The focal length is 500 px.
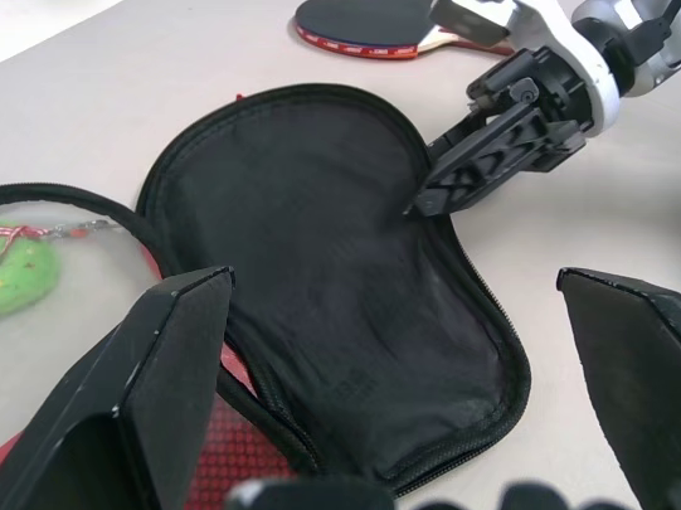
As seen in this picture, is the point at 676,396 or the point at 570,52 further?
the point at 570,52

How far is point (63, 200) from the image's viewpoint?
0.982 ft

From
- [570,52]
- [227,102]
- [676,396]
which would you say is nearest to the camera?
[676,396]

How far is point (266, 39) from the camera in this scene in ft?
1.539

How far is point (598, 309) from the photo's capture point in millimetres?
87

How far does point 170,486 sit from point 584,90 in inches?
10.07

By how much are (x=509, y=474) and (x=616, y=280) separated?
148 millimetres

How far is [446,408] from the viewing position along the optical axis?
219mm

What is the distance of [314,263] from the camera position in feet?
0.892

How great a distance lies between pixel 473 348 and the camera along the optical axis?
23.9cm

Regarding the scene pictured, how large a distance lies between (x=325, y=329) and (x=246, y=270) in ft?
0.185

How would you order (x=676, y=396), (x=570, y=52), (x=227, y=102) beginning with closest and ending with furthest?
(x=676, y=396), (x=570, y=52), (x=227, y=102)

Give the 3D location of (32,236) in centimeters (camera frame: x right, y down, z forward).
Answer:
(-17.7, -1.1, 28.7)

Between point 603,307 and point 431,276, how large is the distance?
0.586ft

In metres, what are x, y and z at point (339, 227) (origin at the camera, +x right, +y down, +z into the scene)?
(0.000, -0.016, 0.287)

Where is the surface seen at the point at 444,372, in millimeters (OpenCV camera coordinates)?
(49, 55, 231)

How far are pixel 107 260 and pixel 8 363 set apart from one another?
6.9 centimetres

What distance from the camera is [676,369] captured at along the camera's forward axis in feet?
0.216

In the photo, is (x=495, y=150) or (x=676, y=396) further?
(x=495, y=150)

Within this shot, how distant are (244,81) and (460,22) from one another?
0.217 m

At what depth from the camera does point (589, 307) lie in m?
0.091

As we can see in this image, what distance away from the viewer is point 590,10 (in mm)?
254

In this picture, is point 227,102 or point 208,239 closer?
point 208,239
